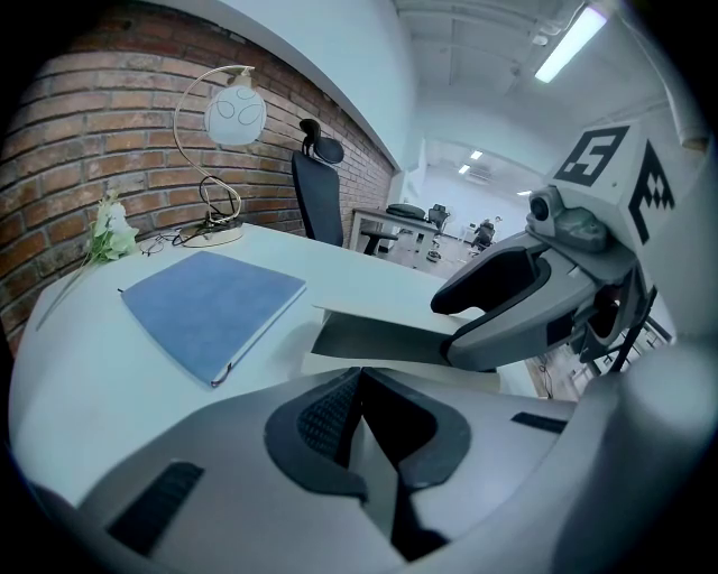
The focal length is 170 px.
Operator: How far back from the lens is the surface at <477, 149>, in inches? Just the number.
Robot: 77.8
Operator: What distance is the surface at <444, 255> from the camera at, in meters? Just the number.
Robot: 3.621
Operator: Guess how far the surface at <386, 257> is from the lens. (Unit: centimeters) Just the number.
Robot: 275.4
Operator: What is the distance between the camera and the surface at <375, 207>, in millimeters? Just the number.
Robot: 2099
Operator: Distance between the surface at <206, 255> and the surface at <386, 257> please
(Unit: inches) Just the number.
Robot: 105.0
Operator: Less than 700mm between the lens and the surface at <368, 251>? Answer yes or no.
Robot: No.
